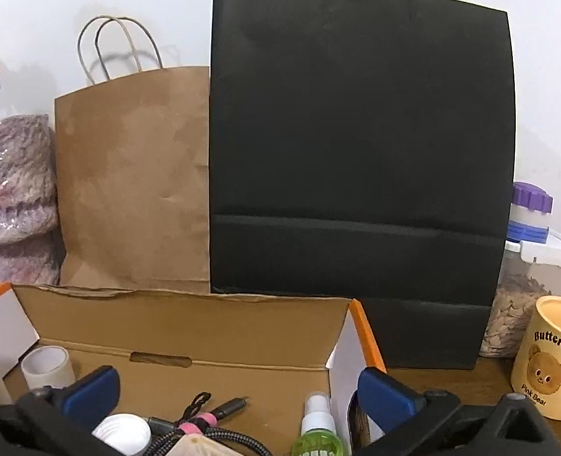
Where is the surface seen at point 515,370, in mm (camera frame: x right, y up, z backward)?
(221, -119, -267)

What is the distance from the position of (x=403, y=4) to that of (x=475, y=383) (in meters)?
0.326

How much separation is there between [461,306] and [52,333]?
386 mm

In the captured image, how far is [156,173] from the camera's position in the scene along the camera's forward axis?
0.341 metres

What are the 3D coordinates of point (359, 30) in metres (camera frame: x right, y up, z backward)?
(0.065, 0.156, -0.253)

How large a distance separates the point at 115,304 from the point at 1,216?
0.190 m

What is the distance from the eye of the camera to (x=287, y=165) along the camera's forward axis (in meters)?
0.283

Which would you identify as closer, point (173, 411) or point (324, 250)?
point (173, 411)

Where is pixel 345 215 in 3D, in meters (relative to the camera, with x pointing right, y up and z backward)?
(0.051, 0.010, -0.287)

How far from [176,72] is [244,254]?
0.637 ft

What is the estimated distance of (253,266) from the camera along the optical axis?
30.3 centimetres

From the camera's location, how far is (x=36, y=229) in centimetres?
35.1

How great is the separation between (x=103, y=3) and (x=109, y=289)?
1.185 ft

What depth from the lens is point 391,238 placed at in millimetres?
285

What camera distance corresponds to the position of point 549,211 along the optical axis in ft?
0.895

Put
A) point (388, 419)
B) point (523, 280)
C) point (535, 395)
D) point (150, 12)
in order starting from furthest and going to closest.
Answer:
point (150, 12)
point (523, 280)
point (535, 395)
point (388, 419)

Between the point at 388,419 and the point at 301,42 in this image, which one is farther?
the point at 301,42

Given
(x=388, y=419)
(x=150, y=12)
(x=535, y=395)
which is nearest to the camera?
(x=388, y=419)

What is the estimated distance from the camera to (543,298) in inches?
10.71

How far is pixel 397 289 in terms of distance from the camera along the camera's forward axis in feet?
0.960

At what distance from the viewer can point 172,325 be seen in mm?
290

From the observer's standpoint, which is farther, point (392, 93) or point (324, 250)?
point (324, 250)

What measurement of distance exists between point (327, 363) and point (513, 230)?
0.206 metres
